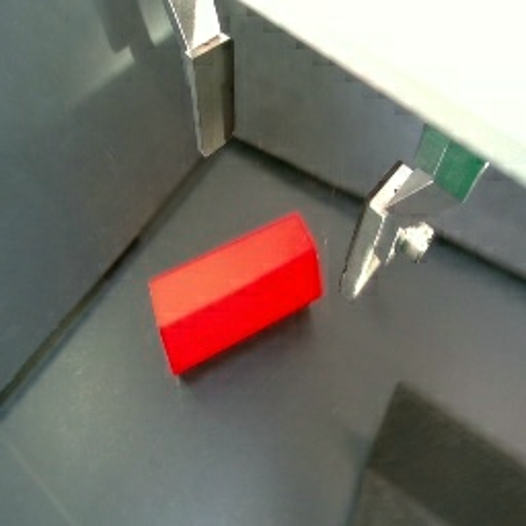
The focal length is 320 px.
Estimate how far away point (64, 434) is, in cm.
19.5
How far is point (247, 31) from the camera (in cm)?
30.3
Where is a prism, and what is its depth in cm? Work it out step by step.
Position in the image: (235, 298)
Edges: (158, 330), (318, 250)
Size in the image = sqrt((318 - 158)**2 + (330 - 250)**2) = 179 px
Real size ~ 10.1 cm
Distance from the camera = focal length * real size / size in the image = 320 * 10.1 / 179 = 18.1 cm
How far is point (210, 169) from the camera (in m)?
0.31
